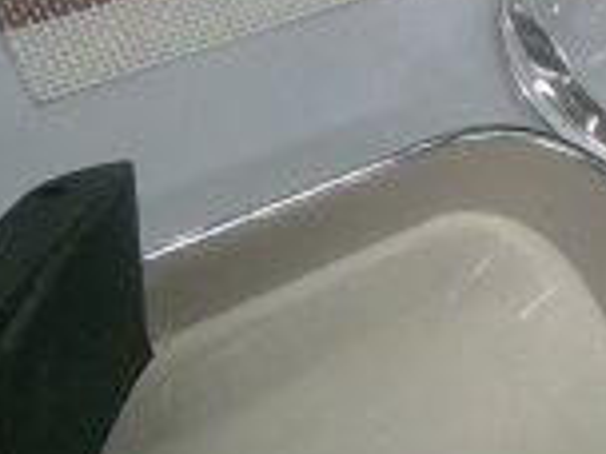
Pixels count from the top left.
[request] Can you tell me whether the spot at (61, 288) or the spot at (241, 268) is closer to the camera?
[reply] spot at (61, 288)
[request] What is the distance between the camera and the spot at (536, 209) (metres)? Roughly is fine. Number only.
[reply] 0.15
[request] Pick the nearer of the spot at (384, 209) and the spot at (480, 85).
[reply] spot at (384, 209)
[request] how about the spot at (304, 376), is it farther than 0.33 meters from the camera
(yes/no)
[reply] No
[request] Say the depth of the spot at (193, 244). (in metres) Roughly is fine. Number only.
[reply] 0.12
